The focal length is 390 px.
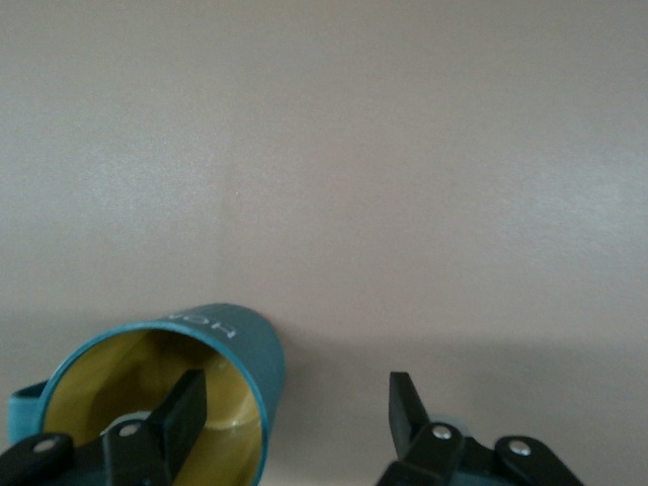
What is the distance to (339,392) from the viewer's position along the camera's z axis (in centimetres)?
23.1

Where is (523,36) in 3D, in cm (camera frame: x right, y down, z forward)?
(12.1, -12.7, 23.8)

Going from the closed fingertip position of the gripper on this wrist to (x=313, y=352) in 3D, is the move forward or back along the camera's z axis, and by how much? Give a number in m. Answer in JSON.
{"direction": "forward", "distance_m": 0.069}

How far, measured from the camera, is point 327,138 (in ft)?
0.781

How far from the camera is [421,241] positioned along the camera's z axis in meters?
0.234

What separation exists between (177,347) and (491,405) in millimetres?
186

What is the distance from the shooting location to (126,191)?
24.0 cm

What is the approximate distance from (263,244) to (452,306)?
0.118 meters

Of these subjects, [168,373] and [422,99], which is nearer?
[168,373]

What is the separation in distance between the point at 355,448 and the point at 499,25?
0.270 metres

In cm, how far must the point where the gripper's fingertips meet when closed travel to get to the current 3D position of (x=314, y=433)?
8.5

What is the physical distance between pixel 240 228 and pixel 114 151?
0.093m

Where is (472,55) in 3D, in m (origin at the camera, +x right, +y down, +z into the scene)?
(0.089, -0.116, 0.238)

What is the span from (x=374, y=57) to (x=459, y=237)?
0.400ft

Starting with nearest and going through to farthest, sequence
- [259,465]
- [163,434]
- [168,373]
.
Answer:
1. [163,434]
2. [259,465]
3. [168,373]

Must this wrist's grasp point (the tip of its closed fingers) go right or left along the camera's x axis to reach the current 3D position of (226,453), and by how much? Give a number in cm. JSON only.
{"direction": "left", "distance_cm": 4.1}

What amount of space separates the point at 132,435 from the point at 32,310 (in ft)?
0.597

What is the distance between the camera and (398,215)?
0.235 metres

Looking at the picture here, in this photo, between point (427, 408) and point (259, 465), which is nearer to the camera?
point (259, 465)

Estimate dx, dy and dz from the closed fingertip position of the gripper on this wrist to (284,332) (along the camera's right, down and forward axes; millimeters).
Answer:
(-15, -7, 70)

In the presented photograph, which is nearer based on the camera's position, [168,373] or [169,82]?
[168,373]

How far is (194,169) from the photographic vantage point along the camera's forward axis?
0.239 m

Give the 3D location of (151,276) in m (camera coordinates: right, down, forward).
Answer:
(-0.106, 0.020, 0.237)

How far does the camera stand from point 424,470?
8.9cm

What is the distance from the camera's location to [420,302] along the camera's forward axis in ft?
0.763

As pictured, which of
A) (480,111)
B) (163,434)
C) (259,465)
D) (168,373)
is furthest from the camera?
(480,111)

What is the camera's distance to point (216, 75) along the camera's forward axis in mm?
242
